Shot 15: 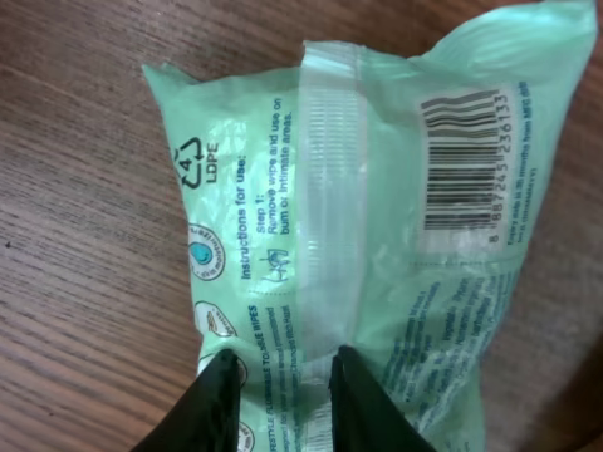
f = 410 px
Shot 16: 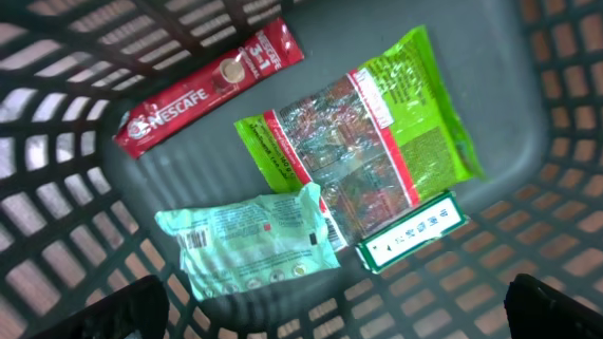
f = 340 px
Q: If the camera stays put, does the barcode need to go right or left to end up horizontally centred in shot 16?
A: right
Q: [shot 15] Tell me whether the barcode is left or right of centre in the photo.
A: right
